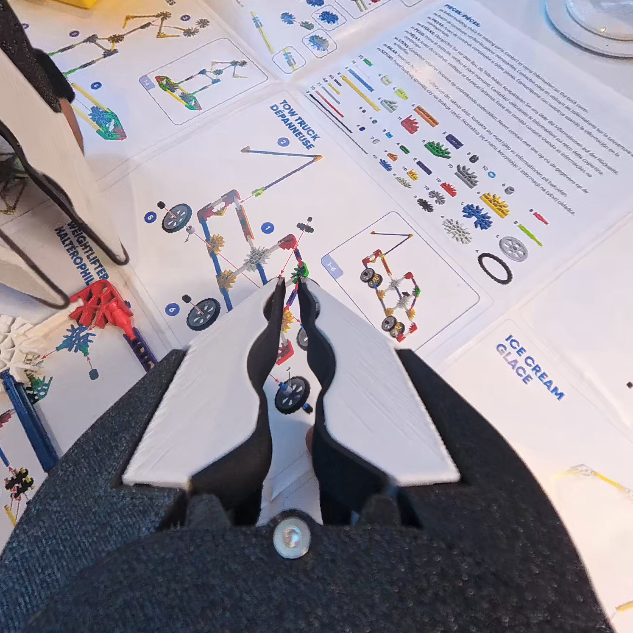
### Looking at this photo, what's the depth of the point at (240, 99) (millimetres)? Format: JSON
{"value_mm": 210}

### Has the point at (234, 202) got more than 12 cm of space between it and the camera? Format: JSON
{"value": true}

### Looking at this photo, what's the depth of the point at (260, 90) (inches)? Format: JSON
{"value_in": 8.4}

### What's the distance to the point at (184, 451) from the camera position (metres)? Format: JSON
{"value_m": 0.067}

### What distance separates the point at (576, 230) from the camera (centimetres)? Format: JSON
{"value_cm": 19.0}

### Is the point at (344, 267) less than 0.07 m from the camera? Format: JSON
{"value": false}

